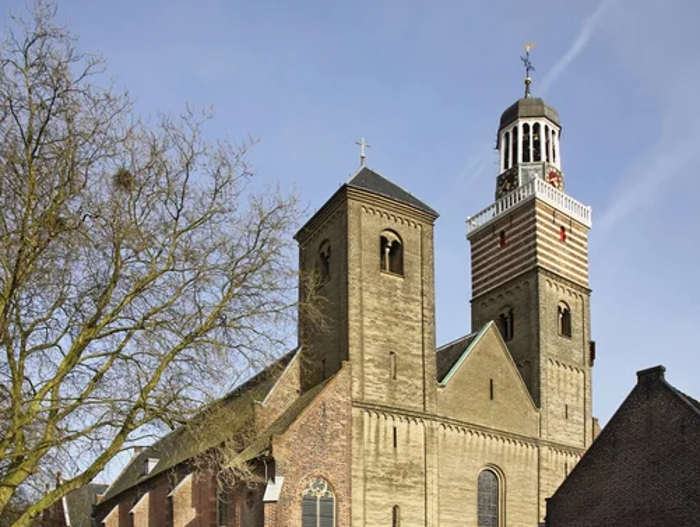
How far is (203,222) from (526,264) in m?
21.9

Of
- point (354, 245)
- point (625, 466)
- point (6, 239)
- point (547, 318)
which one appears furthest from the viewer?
point (547, 318)

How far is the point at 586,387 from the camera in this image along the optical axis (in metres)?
35.7

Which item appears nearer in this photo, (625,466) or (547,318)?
(625,466)

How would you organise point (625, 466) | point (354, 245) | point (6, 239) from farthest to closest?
point (354, 245) > point (625, 466) > point (6, 239)

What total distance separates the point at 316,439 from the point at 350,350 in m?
3.26

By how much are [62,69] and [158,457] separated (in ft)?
97.2

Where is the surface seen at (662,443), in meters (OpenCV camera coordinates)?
(6.72, 3.87, 18.78)

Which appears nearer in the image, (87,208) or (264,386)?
(87,208)

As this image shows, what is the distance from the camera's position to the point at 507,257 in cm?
3787

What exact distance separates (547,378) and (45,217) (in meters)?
24.0

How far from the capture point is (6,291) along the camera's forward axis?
47.2ft

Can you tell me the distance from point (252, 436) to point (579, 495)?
11.1 m

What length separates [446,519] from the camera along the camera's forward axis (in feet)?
94.9

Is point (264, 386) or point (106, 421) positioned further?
point (264, 386)

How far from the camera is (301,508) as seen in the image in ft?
86.2

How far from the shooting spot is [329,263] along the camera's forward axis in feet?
103

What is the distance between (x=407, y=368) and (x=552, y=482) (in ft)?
25.0

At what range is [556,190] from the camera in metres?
38.5

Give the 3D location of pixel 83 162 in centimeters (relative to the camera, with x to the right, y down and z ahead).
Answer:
(-477, -180, 1546)

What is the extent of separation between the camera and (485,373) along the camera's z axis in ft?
104

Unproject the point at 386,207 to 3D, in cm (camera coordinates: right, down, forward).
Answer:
(129, -199, 3099)

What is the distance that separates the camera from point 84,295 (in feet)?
52.4
